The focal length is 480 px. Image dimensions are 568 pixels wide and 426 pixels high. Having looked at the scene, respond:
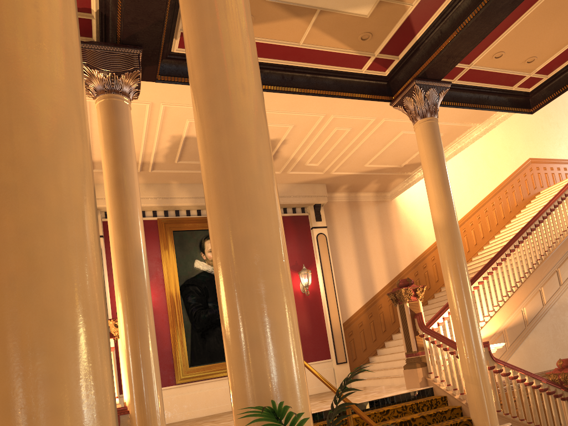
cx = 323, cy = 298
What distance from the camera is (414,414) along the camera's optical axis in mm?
6906

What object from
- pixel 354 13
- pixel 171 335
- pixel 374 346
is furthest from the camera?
pixel 374 346

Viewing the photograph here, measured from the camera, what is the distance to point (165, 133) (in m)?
7.94

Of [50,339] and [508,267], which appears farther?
[508,267]

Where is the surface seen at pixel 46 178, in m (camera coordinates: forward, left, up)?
(1.08, 0.62, 0.27)

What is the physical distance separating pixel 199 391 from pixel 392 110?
6.47 metres

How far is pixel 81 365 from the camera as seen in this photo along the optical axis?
3.47ft

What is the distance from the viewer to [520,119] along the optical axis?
611 inches

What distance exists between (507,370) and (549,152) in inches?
461

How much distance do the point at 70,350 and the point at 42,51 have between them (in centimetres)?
71

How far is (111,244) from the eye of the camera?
5.03 metres

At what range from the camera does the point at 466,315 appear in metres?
6.61

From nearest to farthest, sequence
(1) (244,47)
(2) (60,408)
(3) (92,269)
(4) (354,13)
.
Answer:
(2) (60,408)
(3) (92,269)
(1) (244,47)
(4) (354,13)

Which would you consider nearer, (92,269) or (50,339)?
(50,339)

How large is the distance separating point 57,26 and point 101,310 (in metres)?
0.71

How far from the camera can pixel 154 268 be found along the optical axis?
32.3 feet

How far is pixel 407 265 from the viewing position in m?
12.7

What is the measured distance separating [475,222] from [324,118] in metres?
7.15

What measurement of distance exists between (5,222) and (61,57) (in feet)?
1.51

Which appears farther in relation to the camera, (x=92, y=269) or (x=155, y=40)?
(x=155, y=40)

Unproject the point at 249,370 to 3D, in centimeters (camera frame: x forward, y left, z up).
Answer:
(205, 30, -30)

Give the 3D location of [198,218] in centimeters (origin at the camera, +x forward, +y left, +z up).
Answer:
(1037, 268, 172)

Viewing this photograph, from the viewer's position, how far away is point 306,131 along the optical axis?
8.69 m
